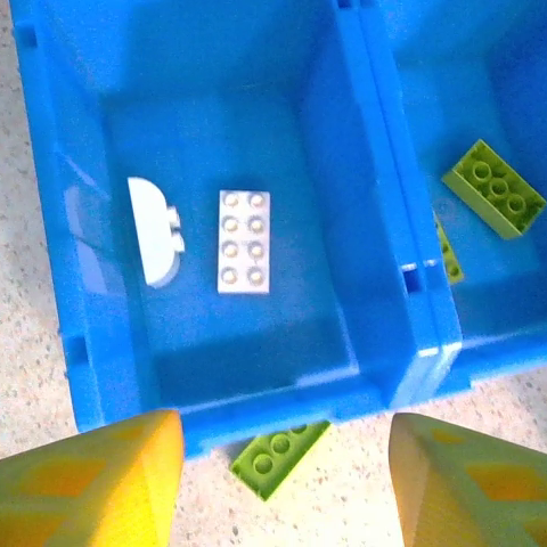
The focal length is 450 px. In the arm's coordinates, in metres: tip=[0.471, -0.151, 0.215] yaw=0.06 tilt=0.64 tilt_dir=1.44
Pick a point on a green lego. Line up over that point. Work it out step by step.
Green lego: pixel (277, 456)
Going straight down, the gripper lands at: (244, 371)
Gap right in the image ≈ 0.021 m
Gap up in the image ≈ -0.051 m
Image right, in the arm's axes = (cos(yaw), sin(yaw)) = (cos(0.06), sin(0.06)) = (0.998, 0.060)
Image up, in the arm's axes = (-sin(yaw), cos(yaw)) = (-0.060, 0.998)
Move = gap right × image right + gap up × image up = 0.021 × (0.998, 0.060) + (-0.051) × (-0.060, 0.998) = (0.024, -0.050) m
Goal = tip + move = (0.471, -0.151) + (0.024, -0.050) = (0.495, -0.201) m
Length of the move = √(0.024² + (-0.050)²) = 0.055 m
Already lined up (within 0.02 m)? 0.055 ≥ 0.02, so no
